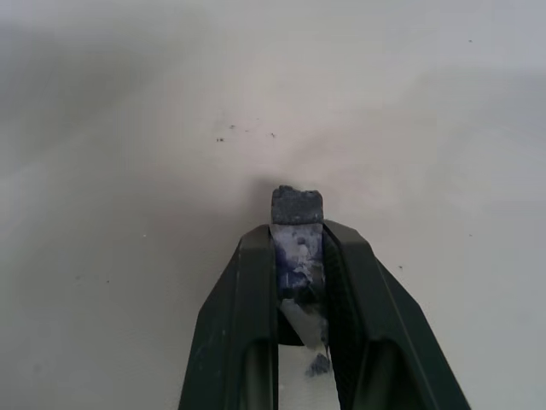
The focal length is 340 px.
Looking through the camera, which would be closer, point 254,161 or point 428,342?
point 428,342

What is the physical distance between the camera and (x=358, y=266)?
0.069 meters

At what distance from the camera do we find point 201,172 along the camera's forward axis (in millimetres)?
113

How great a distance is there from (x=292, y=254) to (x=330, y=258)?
10 millimetres

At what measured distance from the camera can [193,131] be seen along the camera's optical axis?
0.117 m

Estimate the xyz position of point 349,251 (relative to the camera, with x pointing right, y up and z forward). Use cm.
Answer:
(1.7, -1.0, 7.3)

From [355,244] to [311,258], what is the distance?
0.012 metres

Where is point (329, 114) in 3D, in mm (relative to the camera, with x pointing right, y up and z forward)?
(22, 32, 121)

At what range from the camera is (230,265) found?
0.238 ft

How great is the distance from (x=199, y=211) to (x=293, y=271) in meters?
0.043

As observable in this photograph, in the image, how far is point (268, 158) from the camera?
0.380 feet

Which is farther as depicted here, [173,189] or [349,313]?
[173,189]

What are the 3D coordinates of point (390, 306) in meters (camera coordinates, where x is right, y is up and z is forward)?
(0.023, -0.019, 0.063)

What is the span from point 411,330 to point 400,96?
0.301 ft

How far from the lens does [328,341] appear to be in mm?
77

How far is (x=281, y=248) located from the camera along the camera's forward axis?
0.274ft

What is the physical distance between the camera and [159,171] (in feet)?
0.369

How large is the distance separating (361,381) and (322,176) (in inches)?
2.63

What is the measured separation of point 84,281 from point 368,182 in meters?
0.095

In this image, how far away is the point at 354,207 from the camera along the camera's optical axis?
11.2cm
